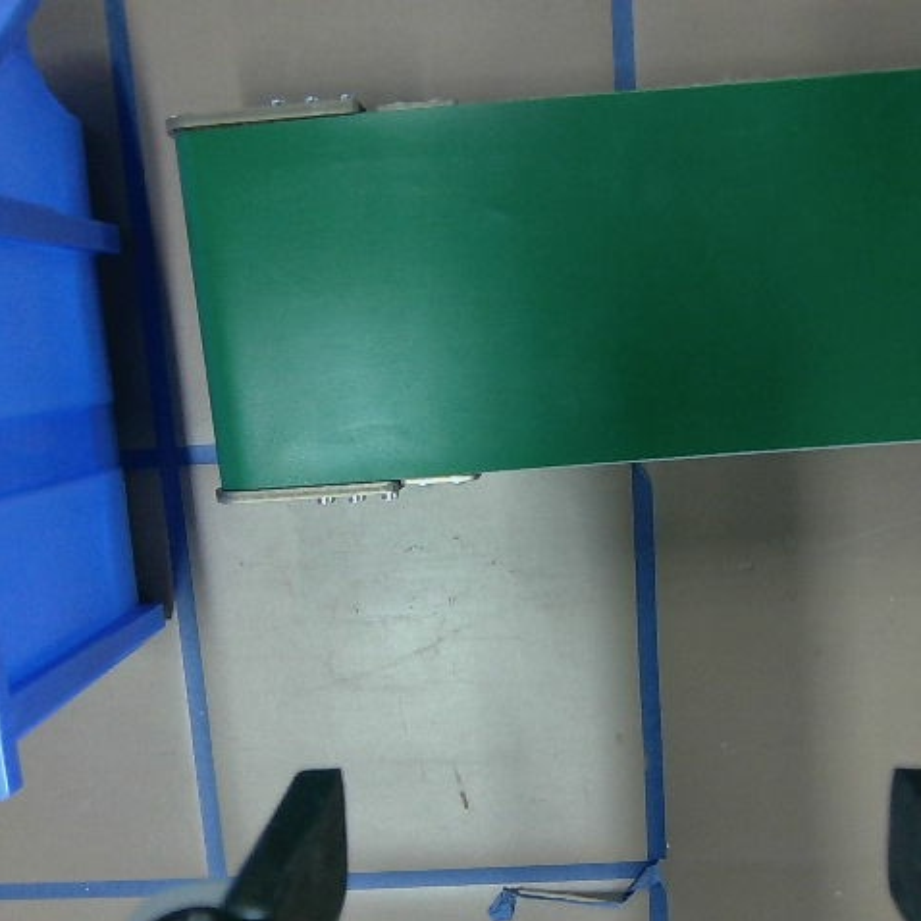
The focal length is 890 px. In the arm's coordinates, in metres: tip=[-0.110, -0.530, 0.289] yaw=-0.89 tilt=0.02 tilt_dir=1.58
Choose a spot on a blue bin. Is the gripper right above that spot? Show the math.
Blue bin: at (39, 607)
Where the gripper would land: (594, 520)
Error right in the image ~ -0.235 m
Error up in the image ~ -0.018 m
Image right, in the arm's axes = (cos(yaw), sin(yaw)) = (cos(-0.89), sin(-0.89)) = (0.629, -0.777)
Image up, in the arm's axes = (-sin(yaw), cos(yaw)) = (0.777, 0.629)
Move = error right * image right + error up * image up = -0.235 * (0.629, -0.777) + (-0.018) * (0.777, 0.629) = (-0.162, 0.171) m
Target = tip + move = (-0.110, -0.530) + (-0.162, 0.171) = (-0.272, -0.359) m
Length of the move = sqrt((-0.162)**2 + 0.171**2) = 0.236 m
Lined up (within 0.02 m)? 0.236 >= 0.02, so no
